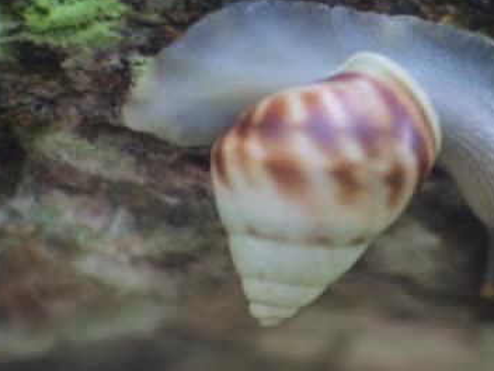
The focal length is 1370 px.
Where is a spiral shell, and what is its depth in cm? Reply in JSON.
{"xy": [319, 177], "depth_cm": 19.0}
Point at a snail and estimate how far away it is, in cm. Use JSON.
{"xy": [338, 132], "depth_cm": 19.0}
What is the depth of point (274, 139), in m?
0.190
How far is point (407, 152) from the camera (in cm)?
19.6
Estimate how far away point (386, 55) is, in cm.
20.8
